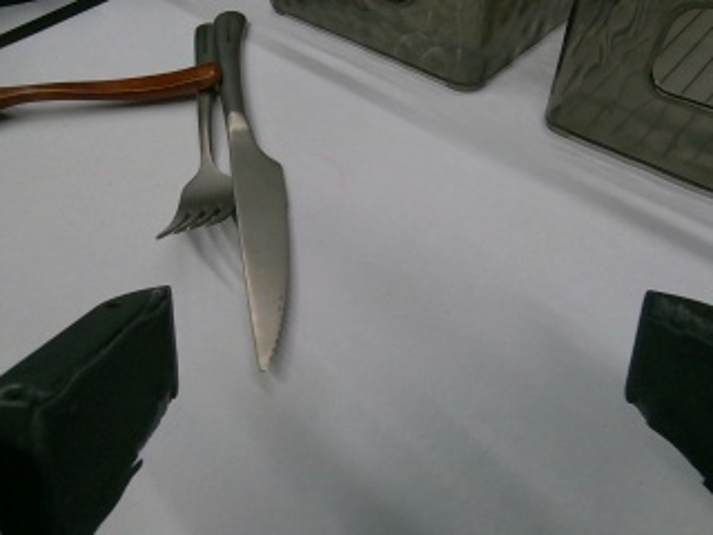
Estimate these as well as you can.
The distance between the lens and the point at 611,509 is 0.12 m.
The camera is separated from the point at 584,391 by 0.14 m.
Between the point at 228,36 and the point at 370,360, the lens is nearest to the point at 370,360.
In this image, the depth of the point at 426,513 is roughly 0.12 m.
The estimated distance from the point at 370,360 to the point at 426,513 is 0.05 m.
